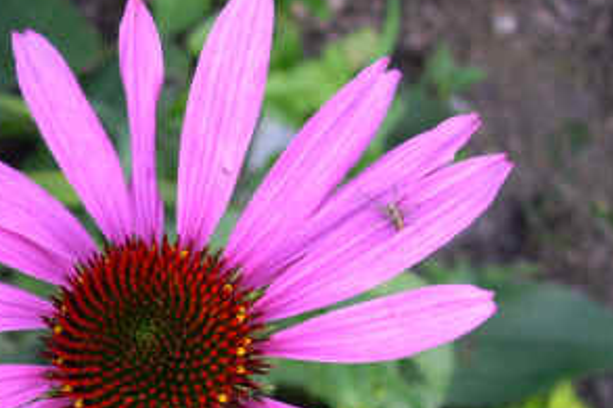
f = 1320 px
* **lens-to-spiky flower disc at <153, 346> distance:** 20.3 centimetres
